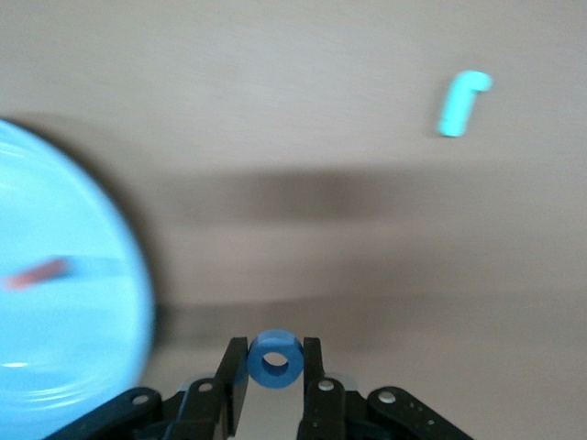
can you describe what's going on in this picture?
a black gripper at the bottom is holding a blue ring-shaped piece over a plain greyish surface. there's a round blue dish at the left with a blurry reddish piece on it, and a small turquoise hooked piece lies at the upper right.
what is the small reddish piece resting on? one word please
plate
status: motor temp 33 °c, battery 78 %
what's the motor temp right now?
33 °c
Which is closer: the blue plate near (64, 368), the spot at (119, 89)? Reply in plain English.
Between the spot at (119, 89) and the blue plate near (64, 368), the nearer to the camera turns out to be the spot at (119, 89).
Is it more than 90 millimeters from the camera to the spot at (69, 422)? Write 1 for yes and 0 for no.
1
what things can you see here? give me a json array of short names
["black gripper", "blue ring", "round blue dish", "reddish piece", "turquoise hooked piece"]
